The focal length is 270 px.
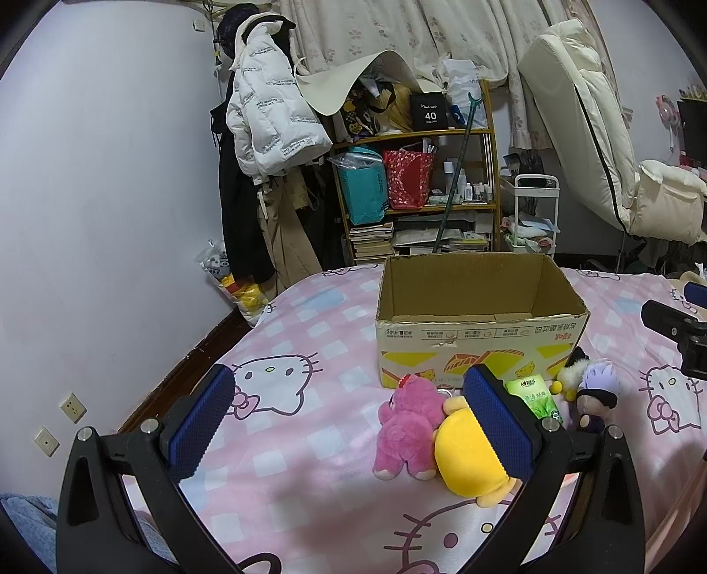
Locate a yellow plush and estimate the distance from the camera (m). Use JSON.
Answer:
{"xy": [469, 459], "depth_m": 0.180}

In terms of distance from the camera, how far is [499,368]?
0.27 meters

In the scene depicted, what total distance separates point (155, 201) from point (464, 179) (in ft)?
4.38

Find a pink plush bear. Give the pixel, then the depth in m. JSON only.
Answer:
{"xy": [409, 428], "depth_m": 0.230}

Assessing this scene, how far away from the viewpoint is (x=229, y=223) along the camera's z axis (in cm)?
103.1

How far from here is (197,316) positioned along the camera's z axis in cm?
111.7

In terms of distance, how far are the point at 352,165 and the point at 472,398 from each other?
105.1 cm

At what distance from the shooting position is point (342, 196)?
1.13 metres

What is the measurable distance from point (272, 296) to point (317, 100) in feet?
2.81

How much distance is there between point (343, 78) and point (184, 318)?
118.6 centimetres

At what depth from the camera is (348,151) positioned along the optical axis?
1029 millimetres

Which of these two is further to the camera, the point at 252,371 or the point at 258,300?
the point at 258,300

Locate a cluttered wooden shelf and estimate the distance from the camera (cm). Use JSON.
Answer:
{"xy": [420, 176], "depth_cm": 102.7}

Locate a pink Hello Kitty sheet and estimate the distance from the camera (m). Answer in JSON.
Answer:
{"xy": [283, 389], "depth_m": 0.351}

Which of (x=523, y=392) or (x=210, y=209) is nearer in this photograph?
(x=523, y=392)

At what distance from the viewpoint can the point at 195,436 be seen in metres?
0.07

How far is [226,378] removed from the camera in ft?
0.31

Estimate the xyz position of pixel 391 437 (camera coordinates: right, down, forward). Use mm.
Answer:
(39, 141, 227)

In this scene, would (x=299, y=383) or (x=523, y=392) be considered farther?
(x=299, y=383)

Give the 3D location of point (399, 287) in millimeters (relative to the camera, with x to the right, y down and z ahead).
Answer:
(72, -1, 397)

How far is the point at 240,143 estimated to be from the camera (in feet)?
2.76
